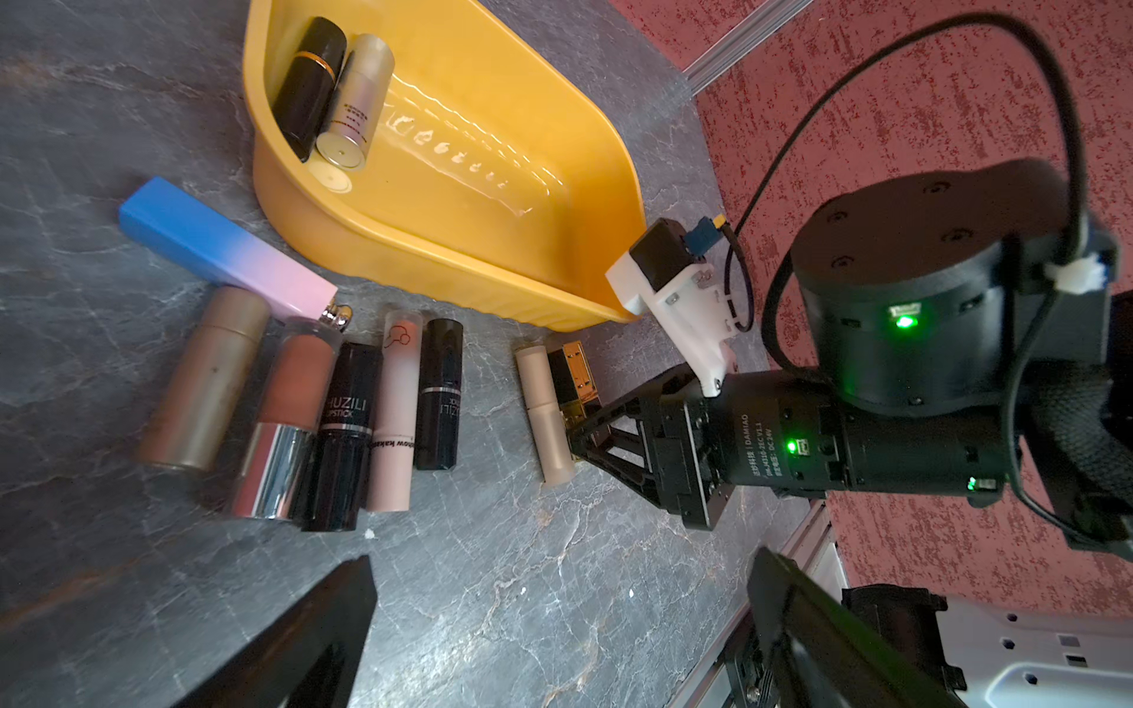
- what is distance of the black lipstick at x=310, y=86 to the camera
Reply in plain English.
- I'd say 196 mm.
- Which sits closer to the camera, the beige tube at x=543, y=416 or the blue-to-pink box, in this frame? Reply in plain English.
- The blue-to-pink box, it seems.
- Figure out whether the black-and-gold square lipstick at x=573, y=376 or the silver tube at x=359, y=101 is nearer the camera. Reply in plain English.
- The silver tube.
